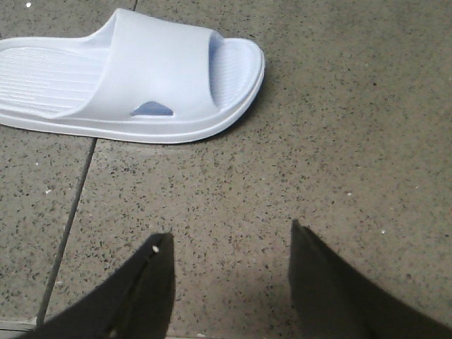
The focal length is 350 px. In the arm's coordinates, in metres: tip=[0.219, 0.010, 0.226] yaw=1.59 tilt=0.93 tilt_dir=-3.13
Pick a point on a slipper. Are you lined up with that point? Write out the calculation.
Slipper: pixel (148, 79)
Where the gripper would land if lowered straight down: (231, 316)
Error right in the image: about -0.056 m
Error up in the image: about 0.151 m
Image right, in the arm's axes = (cos(yaw), sin(yaw)) = (cos(1.59), sin(1.59)) = (-0.019, 1.000)
Image up, in the arm's axes = (-sin(yaw), cos(yaw)) = (-1.000, -0.019)
Move = error right * image right + error up * image up = -0.056 * (-0.019, 1.000) + 0.151 * (-1.000, -0.019) = (-0.150, -0.059) m
Goal = tip + move = (0.219, 0.010) + (-0.150, -0.059) = (0.069, -0.049) m
Distance to move = sqrt((-0.150)^2 + (-0.059)^2) = 0.161 m
Lined up (within 0.02 m)? 0.161 >= 0.02, so no
